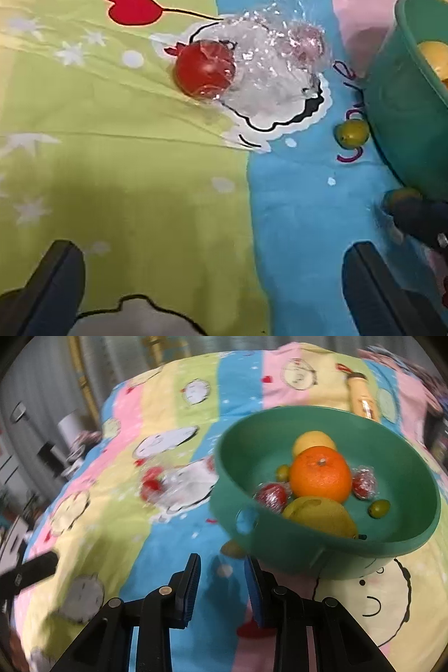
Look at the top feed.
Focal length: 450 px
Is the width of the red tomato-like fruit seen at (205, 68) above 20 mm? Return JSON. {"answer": true}
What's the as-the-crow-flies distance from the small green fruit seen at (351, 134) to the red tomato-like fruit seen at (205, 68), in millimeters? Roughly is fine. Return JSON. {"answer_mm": 101}
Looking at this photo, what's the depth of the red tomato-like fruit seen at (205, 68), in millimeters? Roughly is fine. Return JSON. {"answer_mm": 241}
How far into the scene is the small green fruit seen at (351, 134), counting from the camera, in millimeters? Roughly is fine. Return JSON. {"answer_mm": 273}
